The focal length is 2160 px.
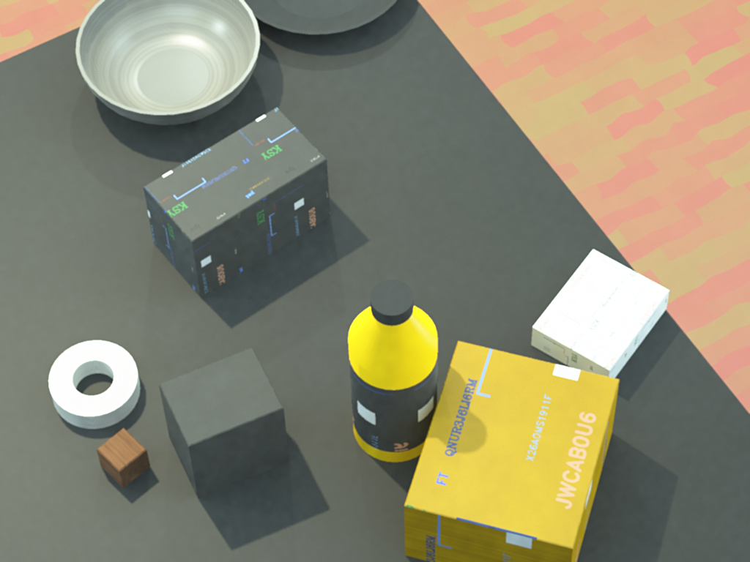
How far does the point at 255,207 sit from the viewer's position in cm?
166.4

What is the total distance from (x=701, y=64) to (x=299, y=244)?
127.3 centimetres

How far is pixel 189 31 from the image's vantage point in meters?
1.847

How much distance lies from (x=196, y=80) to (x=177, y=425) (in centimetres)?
38.4

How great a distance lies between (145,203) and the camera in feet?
5.762

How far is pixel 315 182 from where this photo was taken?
1.694 metres

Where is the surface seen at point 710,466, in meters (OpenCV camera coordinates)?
(0.250, 0.138, 1.610)

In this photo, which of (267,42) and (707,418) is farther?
(267,42)

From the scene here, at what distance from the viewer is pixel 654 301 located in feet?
5.448

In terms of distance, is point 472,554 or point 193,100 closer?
point 472,554

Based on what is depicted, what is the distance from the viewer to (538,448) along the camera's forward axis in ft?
5.029

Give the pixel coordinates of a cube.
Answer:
(123,457)

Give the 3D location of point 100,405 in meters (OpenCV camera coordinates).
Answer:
(-0.207, 0.094, 1.628)

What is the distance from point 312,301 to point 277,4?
30.7 centimetres

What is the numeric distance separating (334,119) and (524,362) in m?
0.332

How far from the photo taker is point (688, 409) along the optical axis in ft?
5.374

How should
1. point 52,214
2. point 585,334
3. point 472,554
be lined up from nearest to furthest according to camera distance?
point 472,554 → point 585,334 → point 52,214

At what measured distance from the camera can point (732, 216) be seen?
2.735 m

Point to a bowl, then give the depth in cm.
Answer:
(168,56), 183.8 cm
